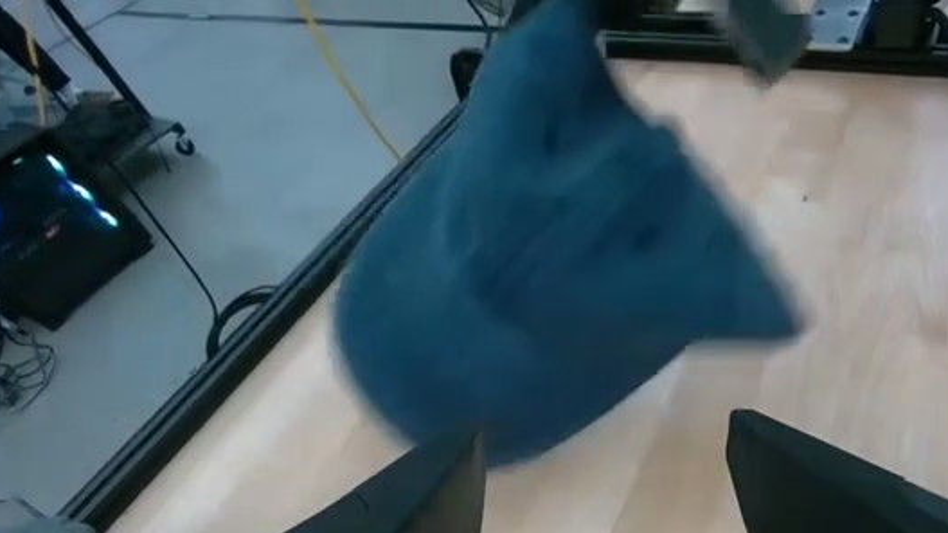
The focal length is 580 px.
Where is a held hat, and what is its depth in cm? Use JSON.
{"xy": [560, 269], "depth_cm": 23.1}
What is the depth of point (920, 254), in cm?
39.6
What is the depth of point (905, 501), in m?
0.068
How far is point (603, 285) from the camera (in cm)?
23.0
